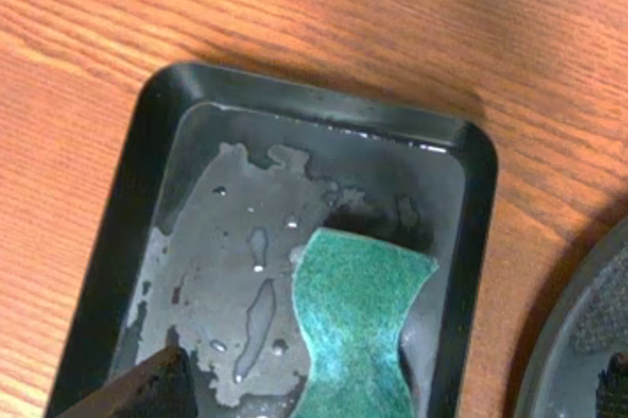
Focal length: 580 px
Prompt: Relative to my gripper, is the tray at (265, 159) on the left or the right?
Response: The tray at (265, 159)? left.

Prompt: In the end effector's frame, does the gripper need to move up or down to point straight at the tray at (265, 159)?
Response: Go down.

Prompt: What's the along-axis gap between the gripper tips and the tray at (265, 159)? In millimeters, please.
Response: About 226 mm.

